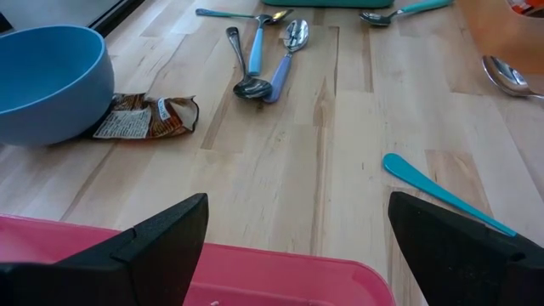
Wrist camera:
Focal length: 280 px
Tell me the distance from the camera to the bowl at (51,81). (Unit: inches) Format: JSON
Answer: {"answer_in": 12.7}
Assess if the spot at (281,291) is at a larger distance from the camera than the spot at (482,280). Format: JSON
Answer: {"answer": true}
Tell me the distance between the bowl at (51,81) and the spot at (89,167). (Unit: inches) Format: JSON
Answer: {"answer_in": 5.5}
Distance of the spot at (269,105) relative to the spot at (53,249) (inches)? Format: JSON
Answer: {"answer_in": 8.9}
Does the spot at (397,172) or the spot at (53,249) sit farther from the camera? Format: JSON
Answer: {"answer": "spot at (397,172)"}
